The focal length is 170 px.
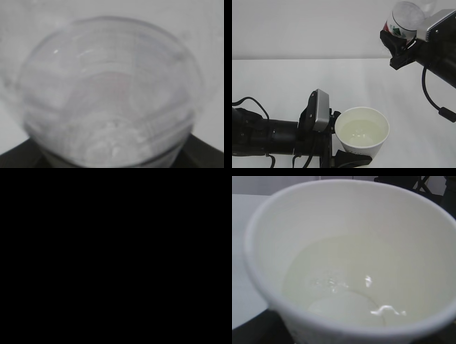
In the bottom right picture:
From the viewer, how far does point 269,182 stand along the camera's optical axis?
0.703 metres

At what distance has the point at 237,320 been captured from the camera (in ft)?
0.703

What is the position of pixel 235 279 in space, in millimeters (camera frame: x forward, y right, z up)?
(269, -168, -39)

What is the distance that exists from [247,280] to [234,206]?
0.325 metres

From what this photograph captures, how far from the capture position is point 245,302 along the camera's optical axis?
237 mm

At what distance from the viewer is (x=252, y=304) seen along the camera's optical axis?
235 mm

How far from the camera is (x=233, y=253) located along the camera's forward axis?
319 mm

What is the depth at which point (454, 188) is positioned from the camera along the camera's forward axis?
321 millimetres

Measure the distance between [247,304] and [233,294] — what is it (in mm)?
29

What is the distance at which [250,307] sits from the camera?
0.231 metres

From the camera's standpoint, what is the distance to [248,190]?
2.245 feet

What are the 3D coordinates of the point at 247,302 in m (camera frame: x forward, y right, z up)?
(0.236, -0.131, -0.066)

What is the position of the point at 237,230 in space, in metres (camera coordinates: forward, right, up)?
(0.386, -0.238, 0.053)

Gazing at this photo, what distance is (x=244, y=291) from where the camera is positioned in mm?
252
